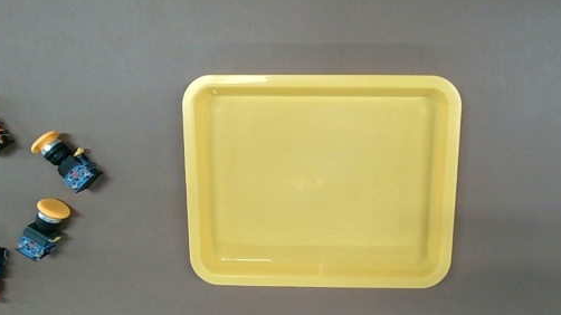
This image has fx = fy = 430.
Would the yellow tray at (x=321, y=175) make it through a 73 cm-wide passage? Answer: yes
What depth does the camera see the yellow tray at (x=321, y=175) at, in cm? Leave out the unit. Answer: 55.9
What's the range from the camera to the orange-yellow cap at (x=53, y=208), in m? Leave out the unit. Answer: 0.554
